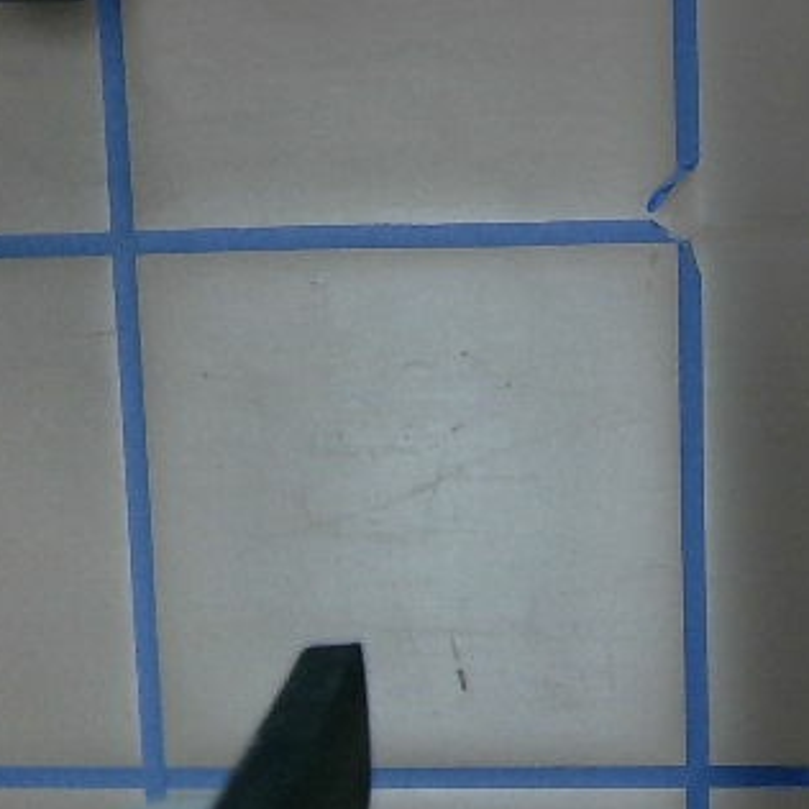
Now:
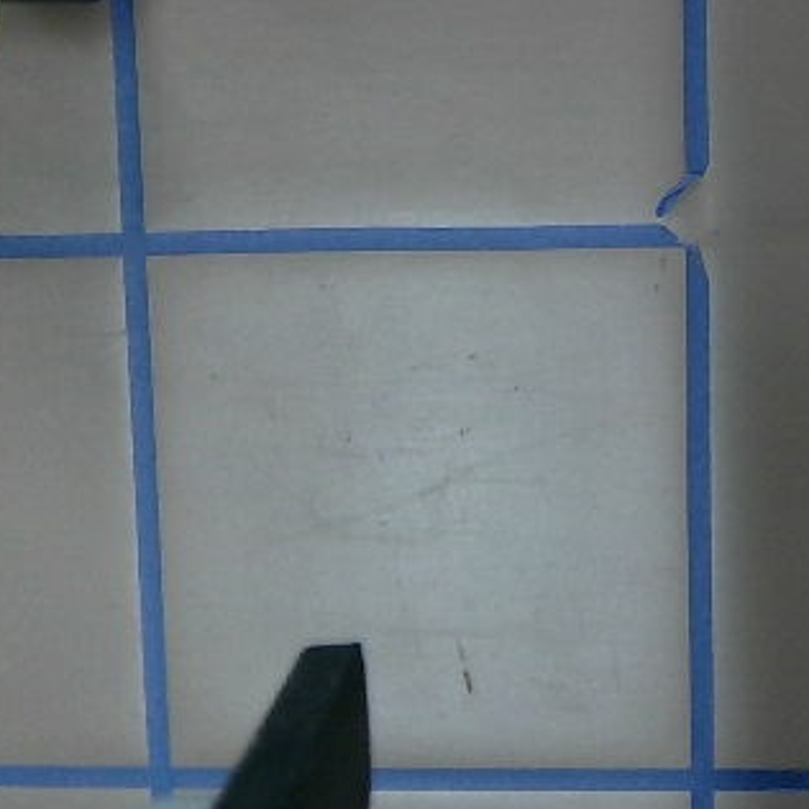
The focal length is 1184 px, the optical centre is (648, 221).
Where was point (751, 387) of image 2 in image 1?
[744, 383]
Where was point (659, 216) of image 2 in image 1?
[650, 211]
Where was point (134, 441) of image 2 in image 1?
[125, 441]
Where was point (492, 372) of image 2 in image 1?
[484, 369]
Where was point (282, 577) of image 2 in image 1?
[275, 576]
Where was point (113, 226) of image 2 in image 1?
[103, 225]
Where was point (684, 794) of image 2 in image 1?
[680, 792]
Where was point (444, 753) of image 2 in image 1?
[438, 752]
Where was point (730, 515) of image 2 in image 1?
[724, 512]
